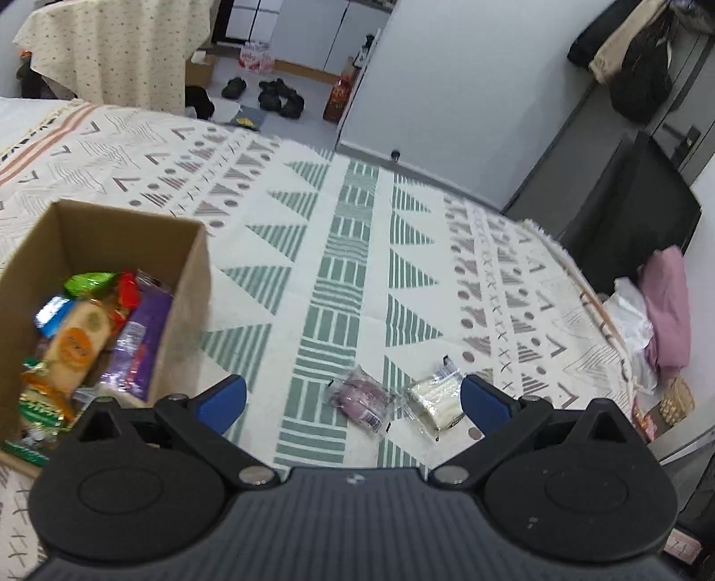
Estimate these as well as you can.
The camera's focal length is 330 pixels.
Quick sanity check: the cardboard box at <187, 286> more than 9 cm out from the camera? yes
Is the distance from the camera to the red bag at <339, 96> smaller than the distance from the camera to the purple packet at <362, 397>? no
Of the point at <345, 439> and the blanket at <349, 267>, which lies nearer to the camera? Looks like the point at <345, 439>.
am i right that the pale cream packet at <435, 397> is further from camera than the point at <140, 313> yes
